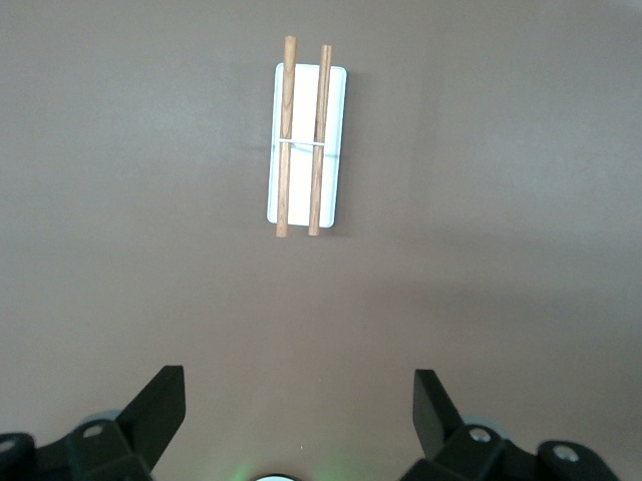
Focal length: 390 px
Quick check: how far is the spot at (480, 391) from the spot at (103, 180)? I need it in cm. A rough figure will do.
72 cm.
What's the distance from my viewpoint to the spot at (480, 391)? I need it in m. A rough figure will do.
0.66 m.
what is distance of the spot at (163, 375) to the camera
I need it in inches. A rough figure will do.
6 in.
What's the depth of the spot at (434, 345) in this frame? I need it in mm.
650 mm.
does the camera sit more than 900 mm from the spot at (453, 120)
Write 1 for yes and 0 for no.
0
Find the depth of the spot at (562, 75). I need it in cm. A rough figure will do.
57 cm.
